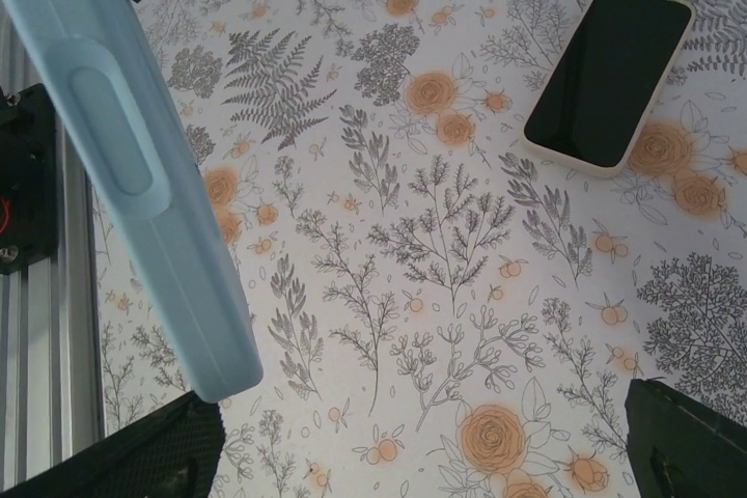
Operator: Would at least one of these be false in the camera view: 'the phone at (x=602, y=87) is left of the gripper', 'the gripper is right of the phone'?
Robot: yes
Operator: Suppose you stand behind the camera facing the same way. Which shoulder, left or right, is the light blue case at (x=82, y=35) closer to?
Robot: left
